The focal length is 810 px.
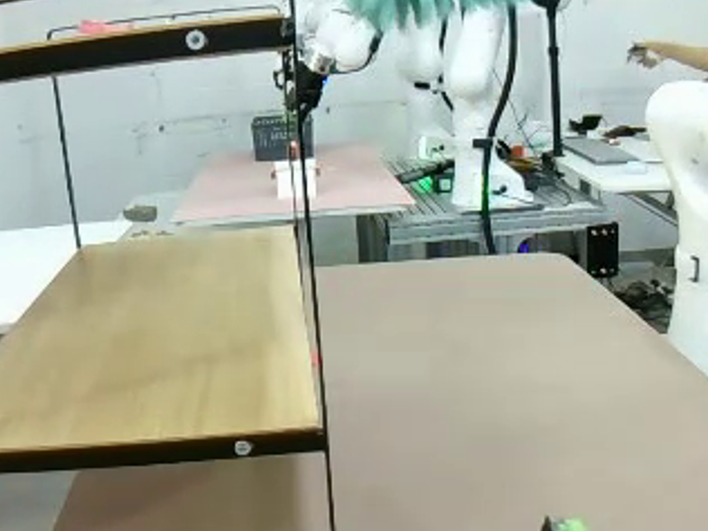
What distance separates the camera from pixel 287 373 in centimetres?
41.5

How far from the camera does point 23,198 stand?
3232 mm

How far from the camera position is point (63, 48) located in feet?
0.982

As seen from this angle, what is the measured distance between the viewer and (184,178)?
3.681 meters

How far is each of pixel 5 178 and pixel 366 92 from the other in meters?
1.577

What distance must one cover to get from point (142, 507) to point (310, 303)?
210 mm

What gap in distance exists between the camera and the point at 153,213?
2.639 meters

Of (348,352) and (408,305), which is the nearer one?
(348,352)

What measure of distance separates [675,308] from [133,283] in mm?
766

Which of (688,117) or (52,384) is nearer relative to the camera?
(52,384)

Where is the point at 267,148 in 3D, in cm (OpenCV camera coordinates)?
(-28.3, -39.1, 268.8)

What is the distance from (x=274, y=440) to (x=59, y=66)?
7.35 inches

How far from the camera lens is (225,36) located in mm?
306

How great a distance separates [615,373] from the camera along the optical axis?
777mm

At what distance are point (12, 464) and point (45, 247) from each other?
1149 millimetres

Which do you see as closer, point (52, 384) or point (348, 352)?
point (52, 384)

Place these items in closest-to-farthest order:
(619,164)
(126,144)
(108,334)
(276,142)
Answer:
1. (108,334)
2. (619,164)
3. (276,142)
4. (126,144)

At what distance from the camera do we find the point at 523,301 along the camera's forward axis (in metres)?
0.987

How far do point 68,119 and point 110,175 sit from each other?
33.1 centimetres

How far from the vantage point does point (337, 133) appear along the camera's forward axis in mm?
3530

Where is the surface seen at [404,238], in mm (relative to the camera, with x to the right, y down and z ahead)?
(131, -69, 2083)

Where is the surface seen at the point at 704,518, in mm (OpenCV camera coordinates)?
(258, 177, 531)

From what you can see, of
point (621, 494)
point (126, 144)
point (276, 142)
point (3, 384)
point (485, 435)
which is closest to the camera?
point (3, 384)
